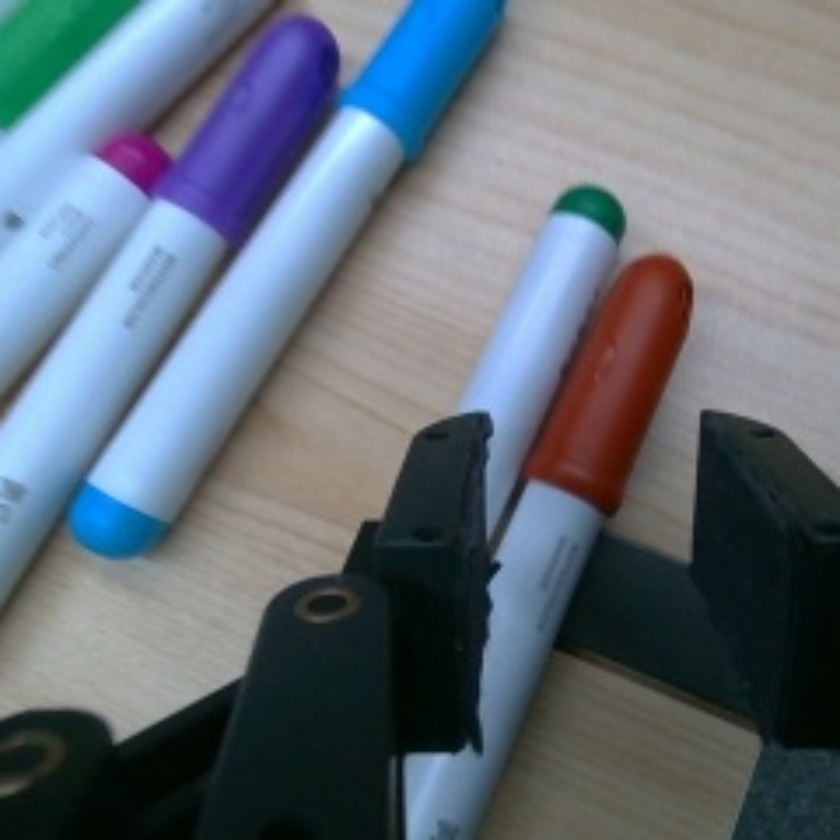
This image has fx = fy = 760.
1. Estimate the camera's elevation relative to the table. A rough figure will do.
0.14 m
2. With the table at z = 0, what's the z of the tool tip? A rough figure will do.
0.03 m
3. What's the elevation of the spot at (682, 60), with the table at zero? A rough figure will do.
0.00 m
